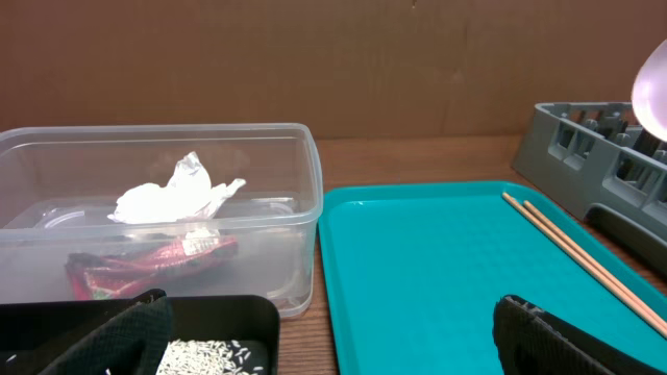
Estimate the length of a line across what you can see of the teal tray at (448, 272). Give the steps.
Real size ≈ 30.7 cm
Edge pixels: (326, 280), (640, 276)
Size in the image = √((640 − 326)² + (280 − 276)²) = 314 px
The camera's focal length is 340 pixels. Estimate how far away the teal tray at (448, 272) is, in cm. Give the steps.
Distance from the camera = focal length × real size ÷ size in the image = 340 × 30.7 ÷ 314 = 33.2 cm
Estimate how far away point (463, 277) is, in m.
0.338
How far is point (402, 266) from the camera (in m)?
0.348
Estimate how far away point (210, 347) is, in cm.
25.9
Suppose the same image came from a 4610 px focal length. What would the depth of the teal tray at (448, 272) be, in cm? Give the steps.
Distance from the camera = focal length × real size ÷ size in the image = 4610 × 30.7 ÷ 314 = 450.7 cm
